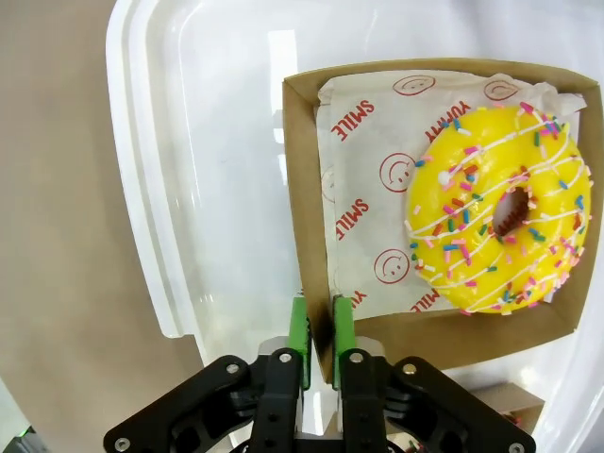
**Question:** Checking: how far is the brown cardboard tray seen at 311,235 from my camera right now? Give it in cm.
**Answer:** From the lens, the brown cardboard tray seen at 311,235 is about 14.1cm away.

**Question:** Please report the distance between the lens and the surface at 76,251. Give it in cm.
**Answer:** Looking through the camera, the surface at 76,251 is about 17.1cm away.

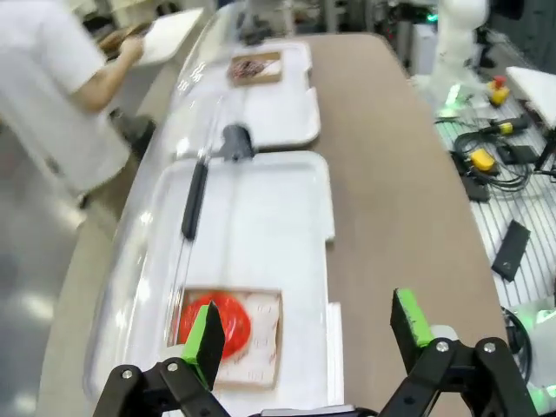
**Question:** Checking: how far is the red-glazed donut seen at 236,327 from my camera right now? Give it in cm.
**Answer:** From the lens, the red-glazed donut seen at 236,327 is about 37.7cm away.

**Question:** Please report the distance between the lens and the surface at 467,43. Give it in cm.
**Answer:** Looking through the camera, the surface at 467,43 is about 66.9cm away.

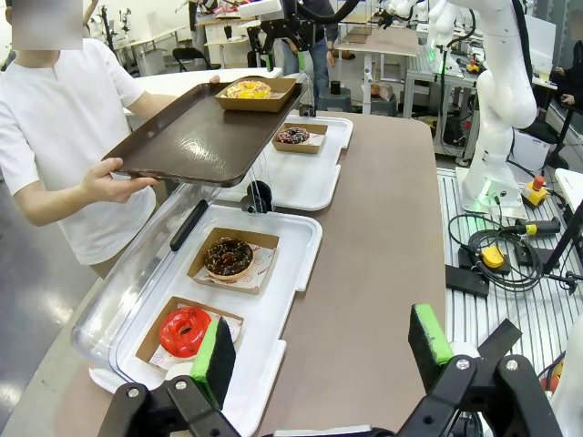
**Question:** Checking: how far is the chocolate donut seen at 229,258 from my camera right now? Give it in cm.
**Answer:** From the lens, the chocolate donut seen at 229,258 is about 60.2cm away.

**Question:** Please report the distance between the lens and the surface at 383,90. Give it in cm.
**Answer:** Looking through the camera, the surface at 383,90 is about 233.2cm away.

